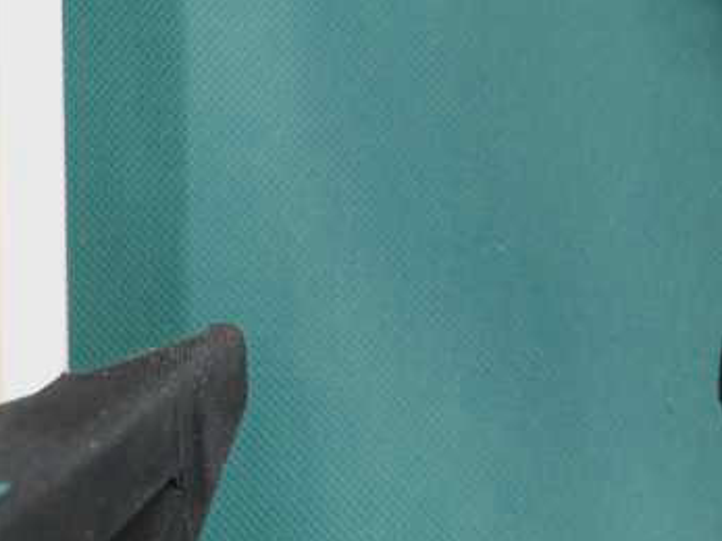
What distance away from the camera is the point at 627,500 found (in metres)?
0.241

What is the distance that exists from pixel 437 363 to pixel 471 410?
0.43 inches

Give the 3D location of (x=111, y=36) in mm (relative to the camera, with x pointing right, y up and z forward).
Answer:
(-48, 45, 259)

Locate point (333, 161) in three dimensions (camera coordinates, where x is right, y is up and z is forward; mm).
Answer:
(-5, 21, 253)

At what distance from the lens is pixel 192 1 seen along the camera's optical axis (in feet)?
0.851

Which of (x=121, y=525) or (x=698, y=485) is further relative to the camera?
(x=698, y=485)

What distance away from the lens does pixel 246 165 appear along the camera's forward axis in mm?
254

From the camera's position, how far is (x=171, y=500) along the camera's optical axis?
14.6cm

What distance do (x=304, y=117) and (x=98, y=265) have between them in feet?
0.157

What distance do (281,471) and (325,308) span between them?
0.102ft

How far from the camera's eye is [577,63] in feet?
0.834

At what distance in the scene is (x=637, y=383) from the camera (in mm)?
244

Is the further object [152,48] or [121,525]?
[152,48]

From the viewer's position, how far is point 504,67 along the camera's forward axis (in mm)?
255

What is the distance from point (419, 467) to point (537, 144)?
0.065 meters

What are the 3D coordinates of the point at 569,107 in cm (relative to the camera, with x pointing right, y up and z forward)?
(4.0, 3.1, 25.3)

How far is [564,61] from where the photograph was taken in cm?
25.5

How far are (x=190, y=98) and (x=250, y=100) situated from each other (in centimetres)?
1.2

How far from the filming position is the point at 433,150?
9.96 inches

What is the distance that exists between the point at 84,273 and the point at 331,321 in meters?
0.047

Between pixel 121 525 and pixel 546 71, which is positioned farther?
pixel 546 71
